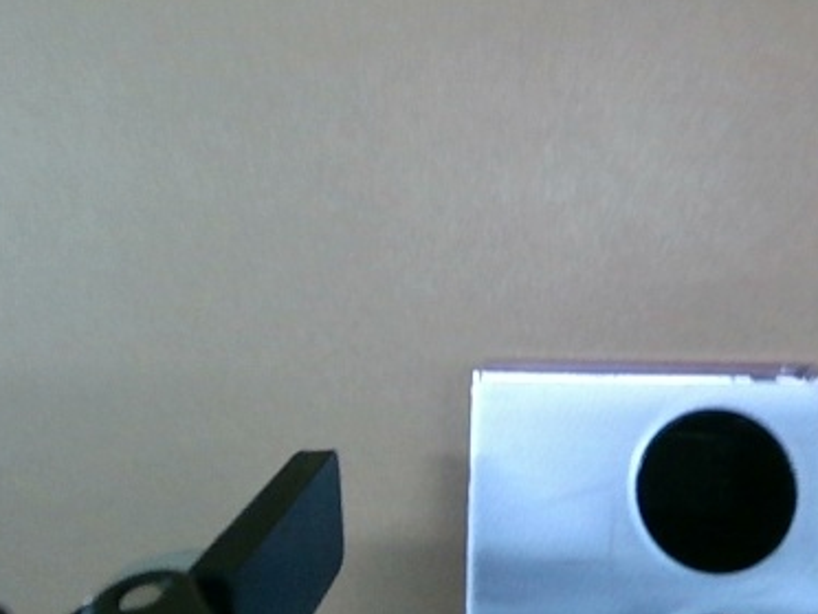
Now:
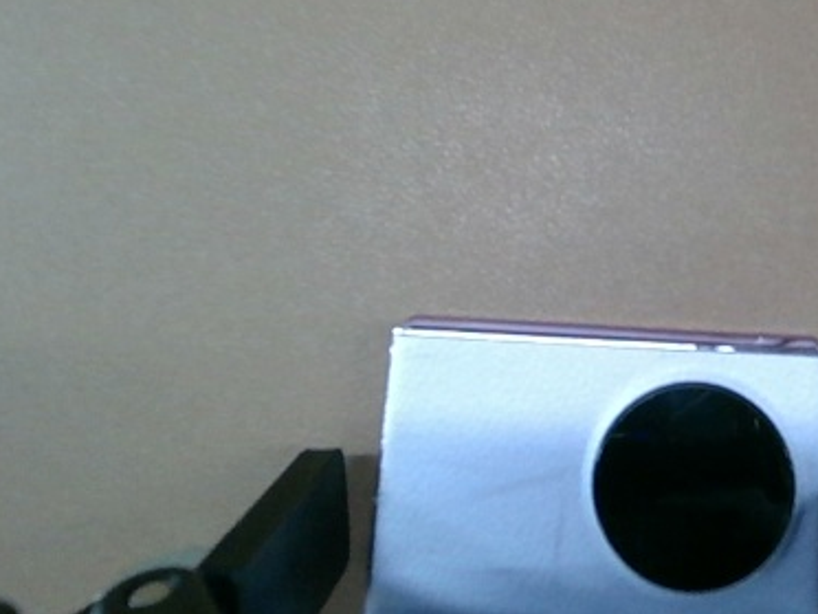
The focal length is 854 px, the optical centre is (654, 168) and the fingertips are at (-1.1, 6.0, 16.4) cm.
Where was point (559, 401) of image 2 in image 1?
[606, 427]
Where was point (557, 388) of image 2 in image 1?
[603, 417]
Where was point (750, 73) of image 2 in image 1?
[728, 139]
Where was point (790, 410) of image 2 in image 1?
[791, 427]
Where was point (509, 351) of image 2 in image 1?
[563, 389]
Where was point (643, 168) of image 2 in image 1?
[646, 227]
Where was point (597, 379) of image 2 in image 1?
[634, 409]
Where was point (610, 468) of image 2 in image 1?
[648, 478]
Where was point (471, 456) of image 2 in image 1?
[540, 473]
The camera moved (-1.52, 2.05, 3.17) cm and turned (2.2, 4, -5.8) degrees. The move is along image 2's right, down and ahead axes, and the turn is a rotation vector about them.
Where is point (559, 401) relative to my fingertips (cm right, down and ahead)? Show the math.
Match in image 1: (606, 427)
Lens distortion: small
With the camera's turn undone = (606, 427) rotated by (-2.2, -4, 5.8) degrees = (517, 456)
Shift in y = 456 - 401 = 55 px
Pixels from centre = 456 - 168 = 288 px
Depth = (focal length × move down - pixels from centre × move ahead) / shift = (854 × 2.05 - 288 × 3.17) / 55 = (1750.7 - 912.96) / 55 = 837.74 / 55 = 15.2 cm
Right of the camera = (x - centre x) × depth / focal length = (559 - 654) × 15.2 / 854 = -1.7 cm
Down from the camera = (y - centre y) × depth / focal length = (401 - 168) × 15.2 / 854 = 4.1 cm
Offset = (right, down, depth) - fingertips = (-1.7, 4.1, 15.2) - (-1.1, 6.0, 16.4) = (-0.6, -1.9, -1.2) cm
Between the fingers? no
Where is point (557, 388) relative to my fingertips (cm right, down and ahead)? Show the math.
Match in image 1: (603, 417)
Lens distortion: small
With the camera's turn undone = (603, 417) rotated by (-2.2, -4, 5.8) degrees = (515, 445)
Shift in y = 445 - 388 = 57 px
Pixels from centre = 445 - 168 = 277 px
Depth = (focal length × move down - pixels from centre × move ahead) / shift = (854 × 2.05 - 277 × 3.17) / 57 = (1750.7 - 878.09) / 57 = 872.61 / 57 = 15.3 cm
Right of the camera = (x - centre x) × depth / focal length = (557 - 654) × 15.3 / 854 = -1.7 cm
Down from the camera = (y - centre y) × depth / focal length = (388 - 168) × 15.3 / 854 = 3.9 cm
Offset = (right, down, depth) - fingertips = (-1.7, 3.9, 15.3) - (-1.1, 6.0, 16.4) = (-0.6, -2.1, -1.1) cm
Between the fingers? no
